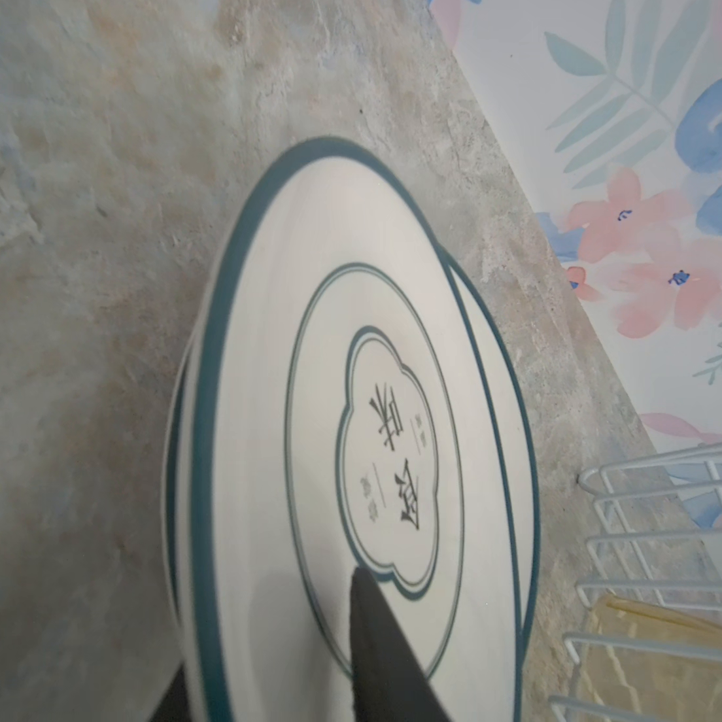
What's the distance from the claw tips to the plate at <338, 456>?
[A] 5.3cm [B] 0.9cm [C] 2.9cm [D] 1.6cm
C

